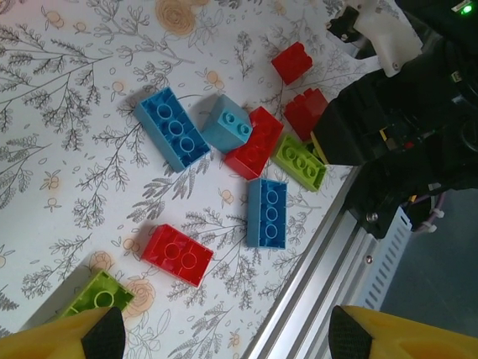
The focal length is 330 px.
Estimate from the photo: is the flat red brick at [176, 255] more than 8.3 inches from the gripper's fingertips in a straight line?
no
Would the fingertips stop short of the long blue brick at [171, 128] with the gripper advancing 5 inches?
yes
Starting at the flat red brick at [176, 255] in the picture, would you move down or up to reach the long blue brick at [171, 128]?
up
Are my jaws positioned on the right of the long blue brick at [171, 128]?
yes
